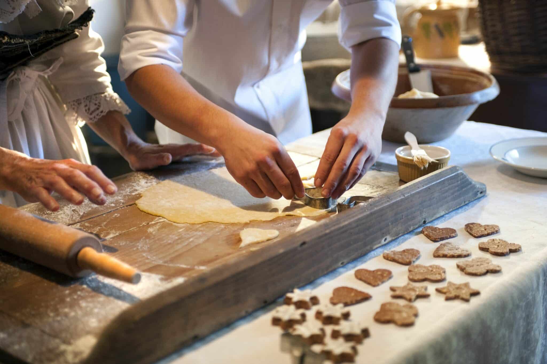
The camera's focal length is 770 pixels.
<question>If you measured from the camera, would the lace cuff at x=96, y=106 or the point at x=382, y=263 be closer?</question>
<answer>The point at x=382, y=263 is nearer the lens.</answer>
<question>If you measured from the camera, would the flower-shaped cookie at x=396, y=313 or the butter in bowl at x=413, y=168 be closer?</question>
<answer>The flower-shaped cookie is nearer the lens.</answer>
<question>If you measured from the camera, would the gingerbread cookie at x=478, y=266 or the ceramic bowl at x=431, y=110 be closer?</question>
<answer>The gingerbread cookie is nearer the lens.</answer>
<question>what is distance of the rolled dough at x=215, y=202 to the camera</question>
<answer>I'd say 127.8 cm.</answer>
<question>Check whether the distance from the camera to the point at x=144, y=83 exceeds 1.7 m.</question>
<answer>Nope</answer>
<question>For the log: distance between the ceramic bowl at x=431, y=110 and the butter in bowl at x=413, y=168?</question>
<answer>About 22.5 cm, straight-line.</answer>
